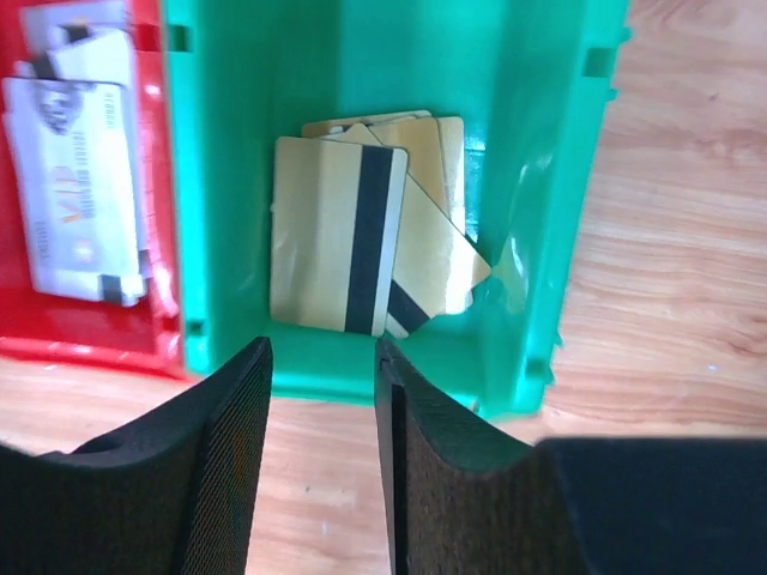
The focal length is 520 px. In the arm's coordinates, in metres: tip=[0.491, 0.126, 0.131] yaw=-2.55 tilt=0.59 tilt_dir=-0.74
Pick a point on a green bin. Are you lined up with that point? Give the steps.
Green bin: at (279, 65)
Spot straight below the gripper: (361, 273)
Offset right in the picture: about -0.034 m
Offset up in the picture: about 0.087 m
Picture right, in the arm's axes = (cos(yaw), sin(yaw)) = (cos(-2.55), sin(-2.55)) = (-0.830, -0.558)
Picture up, in the arm's axes = (-sin(yaw), cos(yaw)) = (0.558, -0.830)
Move = offset right * picture right + offset up * picture up = -0.034 * (-0.830, -0.558) + 0.087 * (0.558, -0.830) = (0.077, -0.053) m
Goal = tip + move = (0.491, 0.126) + (0.077, -0.053) = (0.568, 0.073) m
Distance to move = sqrt(0.077^2 + (-0.053)^2) = 0.093 m
Lined up (within 0.02 m)? 0.093 >= 0.02, so no
